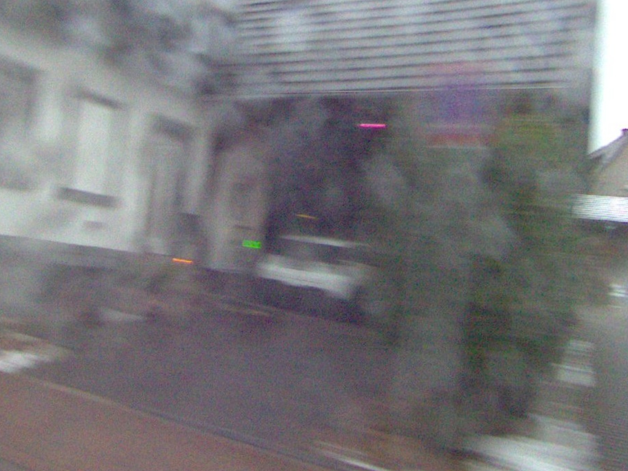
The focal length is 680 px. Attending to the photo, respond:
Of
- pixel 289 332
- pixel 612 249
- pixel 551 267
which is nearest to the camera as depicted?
pixel 551 267

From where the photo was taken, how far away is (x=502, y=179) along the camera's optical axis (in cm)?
512

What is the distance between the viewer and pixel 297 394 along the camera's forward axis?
7114 mm

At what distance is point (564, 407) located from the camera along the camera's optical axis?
773 cm

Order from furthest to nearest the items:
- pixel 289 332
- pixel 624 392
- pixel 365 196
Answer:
pixel 365 196 → pixel 289 332 → pixel 624 392

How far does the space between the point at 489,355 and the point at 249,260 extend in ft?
33.6

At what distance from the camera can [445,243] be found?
4862 mm

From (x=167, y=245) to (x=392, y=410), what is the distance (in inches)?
267

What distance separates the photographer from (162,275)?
10967mm

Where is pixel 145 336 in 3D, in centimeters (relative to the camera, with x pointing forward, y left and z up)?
(895, 228, -131)

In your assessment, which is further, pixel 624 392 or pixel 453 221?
pixel 624 392

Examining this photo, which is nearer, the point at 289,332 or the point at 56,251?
the point at 56,251

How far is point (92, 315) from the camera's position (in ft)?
35.5

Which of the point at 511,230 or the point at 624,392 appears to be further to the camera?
the point at 624,392

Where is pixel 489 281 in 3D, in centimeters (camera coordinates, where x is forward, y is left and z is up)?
(505, -123, -32)

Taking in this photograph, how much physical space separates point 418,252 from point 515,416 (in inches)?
119

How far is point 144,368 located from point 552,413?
168 inches

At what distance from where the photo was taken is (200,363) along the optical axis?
311 inches

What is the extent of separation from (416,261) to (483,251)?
1.63 feet

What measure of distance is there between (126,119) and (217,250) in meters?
3.62

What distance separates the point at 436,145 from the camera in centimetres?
509

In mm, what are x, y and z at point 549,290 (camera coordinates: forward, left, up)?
(5222, -1688, -393)

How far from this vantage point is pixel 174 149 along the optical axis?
41.4 feet
